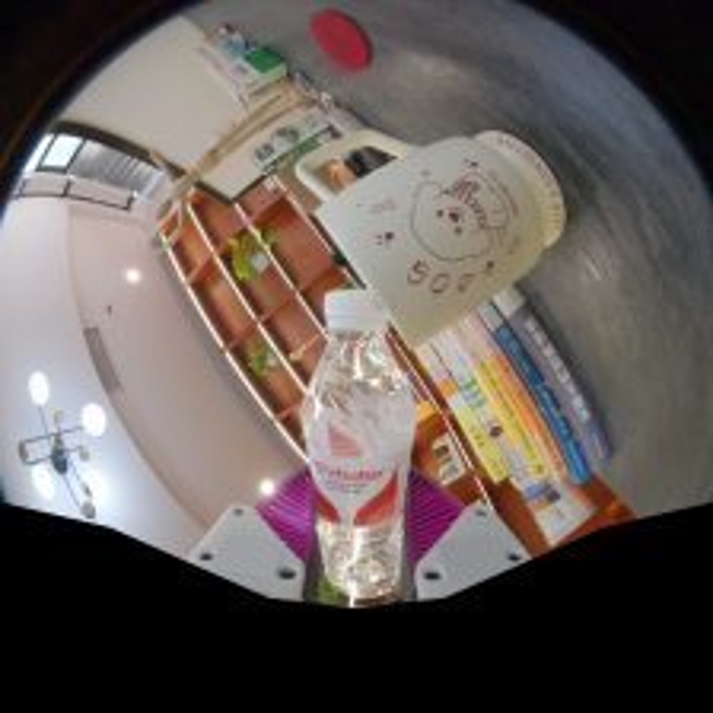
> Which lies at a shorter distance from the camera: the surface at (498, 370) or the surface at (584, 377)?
The surface at (584, 377), I think.
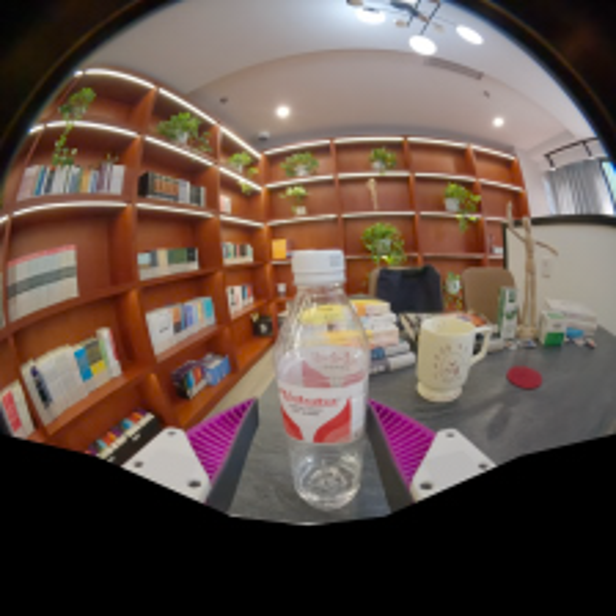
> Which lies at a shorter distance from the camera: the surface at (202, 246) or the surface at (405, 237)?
The surface at (202, 246), I think.
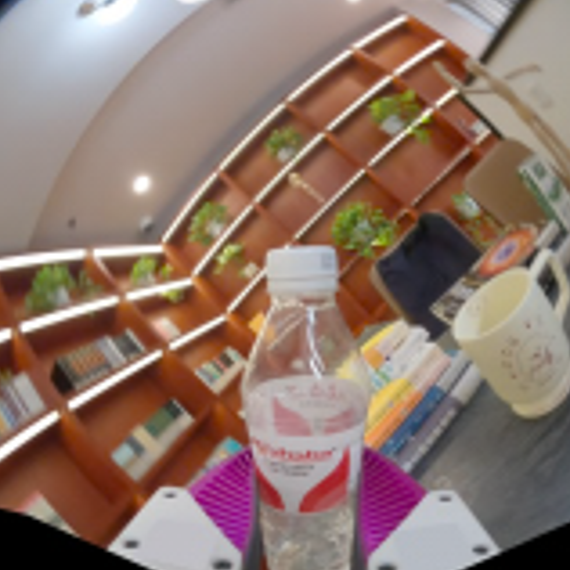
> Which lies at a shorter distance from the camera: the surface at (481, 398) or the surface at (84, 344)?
The surface at (481, 398), I think.
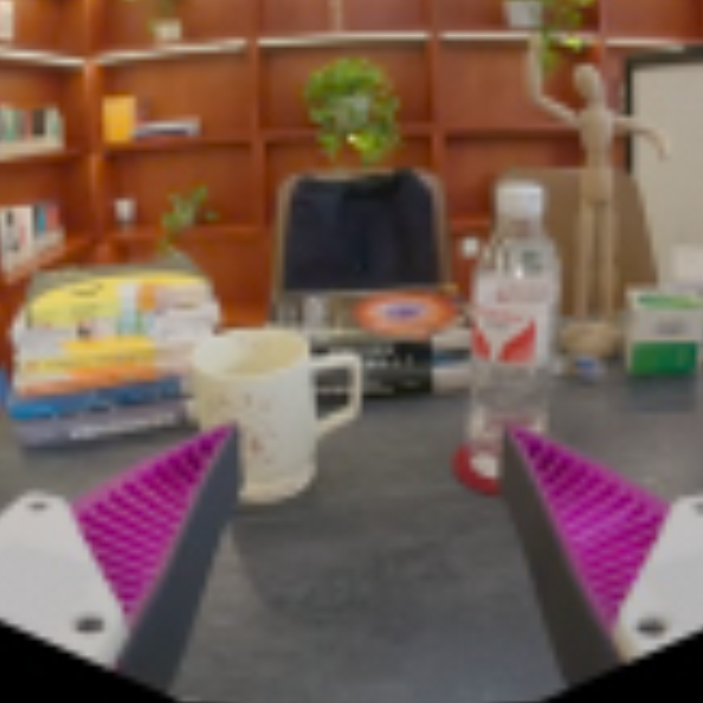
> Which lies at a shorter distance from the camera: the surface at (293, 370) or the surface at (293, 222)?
The surface at (293, 370), I think.
